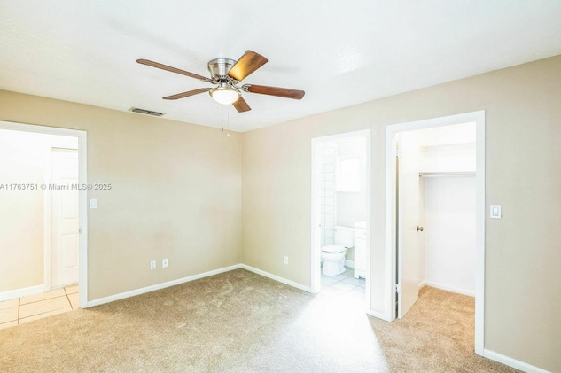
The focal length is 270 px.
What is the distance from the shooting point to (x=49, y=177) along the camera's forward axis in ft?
12.5

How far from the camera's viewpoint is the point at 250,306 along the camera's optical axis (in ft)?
10.7

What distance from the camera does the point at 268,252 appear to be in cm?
433

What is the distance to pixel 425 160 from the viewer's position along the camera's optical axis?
387cm

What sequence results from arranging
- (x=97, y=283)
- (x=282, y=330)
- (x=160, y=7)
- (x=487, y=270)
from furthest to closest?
1. (x=97, y=283)
2. (x=282, y=330)
3. (x=487, y=270)
4. (x=160, y=7)

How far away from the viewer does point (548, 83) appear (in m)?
2.03

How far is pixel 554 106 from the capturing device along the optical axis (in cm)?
200

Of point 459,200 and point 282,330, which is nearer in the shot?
point 282,330

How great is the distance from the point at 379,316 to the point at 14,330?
384cm

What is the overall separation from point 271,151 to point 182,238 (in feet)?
6.37

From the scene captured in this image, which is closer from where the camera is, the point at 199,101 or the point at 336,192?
the point at 199,101

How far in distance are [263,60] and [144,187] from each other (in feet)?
9.54

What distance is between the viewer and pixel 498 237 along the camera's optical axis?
224 centimetres

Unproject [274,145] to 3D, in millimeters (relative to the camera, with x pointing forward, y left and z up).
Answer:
(4232, 97, 650)

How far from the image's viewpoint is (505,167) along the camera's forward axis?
220 cm

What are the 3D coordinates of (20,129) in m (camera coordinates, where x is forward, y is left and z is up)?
(2.82, 2.75, 0.60)

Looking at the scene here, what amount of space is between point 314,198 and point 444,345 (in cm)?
208

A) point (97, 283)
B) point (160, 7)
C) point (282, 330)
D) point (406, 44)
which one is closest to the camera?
point (160, 7)

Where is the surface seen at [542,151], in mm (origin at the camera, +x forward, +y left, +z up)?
(2045, -2024, 274)

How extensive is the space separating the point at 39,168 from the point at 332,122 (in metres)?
4.12

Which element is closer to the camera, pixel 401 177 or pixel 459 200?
pixel 401 177

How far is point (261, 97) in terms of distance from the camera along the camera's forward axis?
292 cm

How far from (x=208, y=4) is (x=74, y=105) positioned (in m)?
2.65
